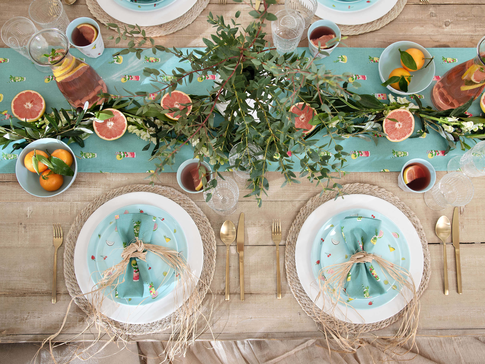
the turquoise side plate near column 381, row 249 width estimate ... 24.0cm
the round braided placemat near column 177, row 200 width estimate ... 38.2cm
the white charger plate near column 309, row 240 width estimate ... 32.0cm
the gold knife near column 240, row 251 length ... 21.4cm
